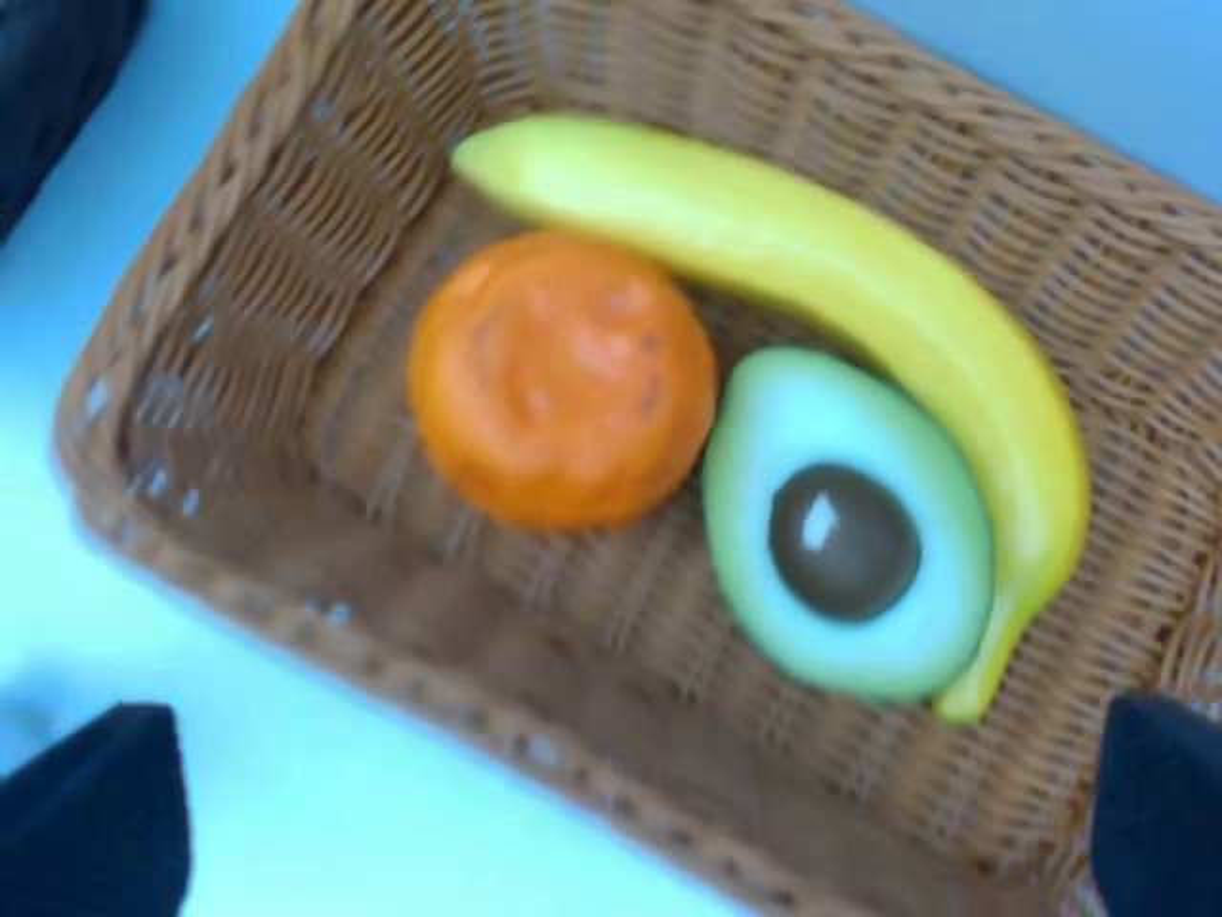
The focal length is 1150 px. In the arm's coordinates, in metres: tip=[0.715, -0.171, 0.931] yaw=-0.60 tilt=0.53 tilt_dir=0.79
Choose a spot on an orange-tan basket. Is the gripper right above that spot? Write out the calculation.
Orange-tan basket: at (231, 304)
Spot straight below the gripper: (562, 680)
Gap right in the image ≈ -0.077 m
Gap up in the image ≈ 0.088 m
Image right, in the arm's axes = (cos(yaw), sin(yaw)) = (cos(-0.60), sin(-0.60)) = (0.825, -0.565)
Image up, in the arm's axes = (-sin(yaw), cos(yaw)) = (0.565, 0.825)
Move = gap right × image right + gap up × image up = -0.077 × (0.825, -0.565) + 0.088 × (0.565, 0.825) = (-0.014, 0.116) m
Goal = tip + move = (0.715, -0.171) + (-0.014, 0.116) = (0.701, -0.055) m
Length of the move = √((-0.014)² + 0.116²) = 0.117 m
Lined up (within 0.02 m)? 0.117 ≥ 0.02, so no
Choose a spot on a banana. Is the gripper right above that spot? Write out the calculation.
Banana: at (802, 239)
Spot straight below the gripper: (562, 680)
Gap right in the image ≈ 0.058 m
Gap up in the image ≈ 0.104 m
Image right, in the arm's axes = (cos(yaw), sin(yaw)) = (cos(-0.60), sin(-0.60)) = (0.825, -0.565)
Image up, in the arm's axes = (-sin(yaw), cos(yaw)) = (0.565, 0.825)
Move = gap right × image right + gap up × image up = 0.058 × (0.825, -0.565) + 0.104 × (0.565, 0.825) = (0.107, 0.053) m
Goal = tip + move = (0.715, -0.171) + (0.107, 0.053) = (0.822, -0.118) m
Length of the move = √(0.107² + 0.053²) = 0.119 m
Lined up (within 0.02 m)? 0.119 ≥ 0.02, so no
